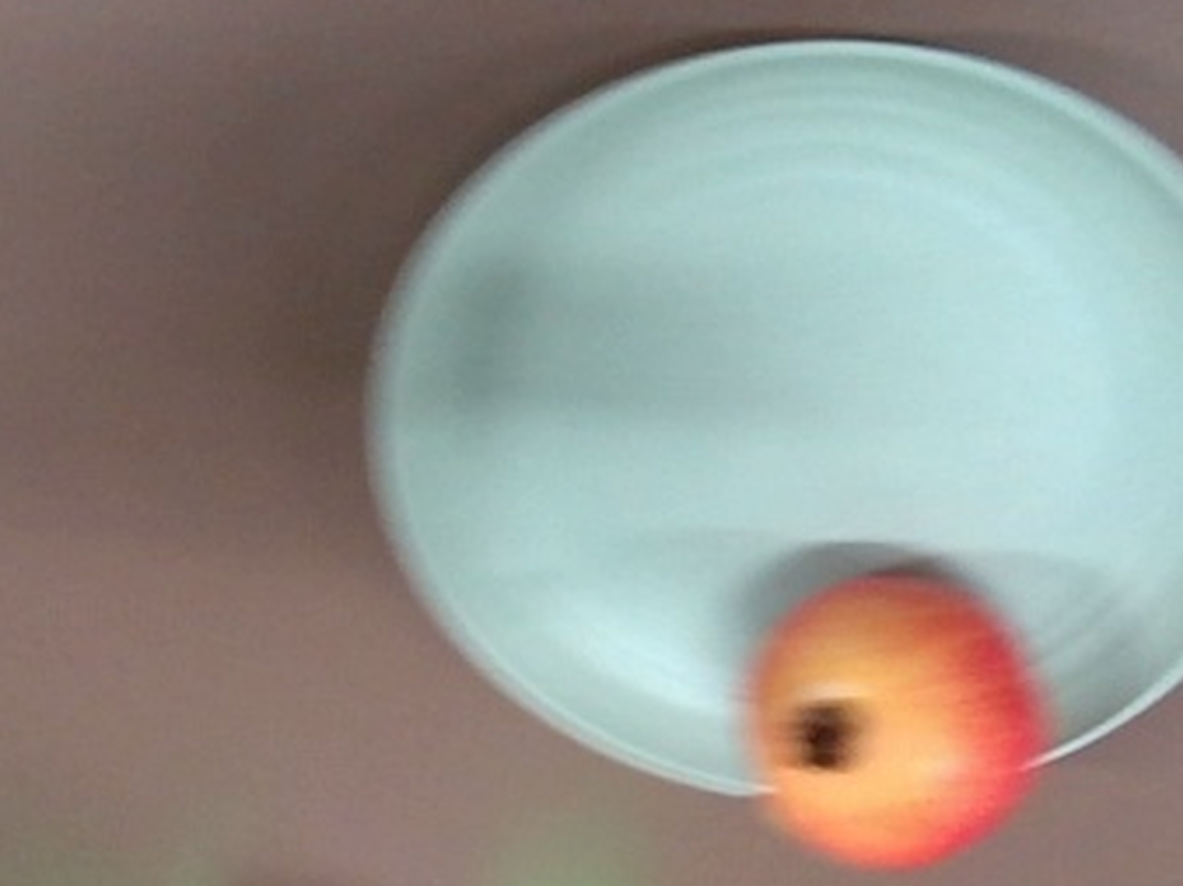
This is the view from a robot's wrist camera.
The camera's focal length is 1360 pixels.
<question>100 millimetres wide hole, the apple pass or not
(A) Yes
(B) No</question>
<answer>A</answer>
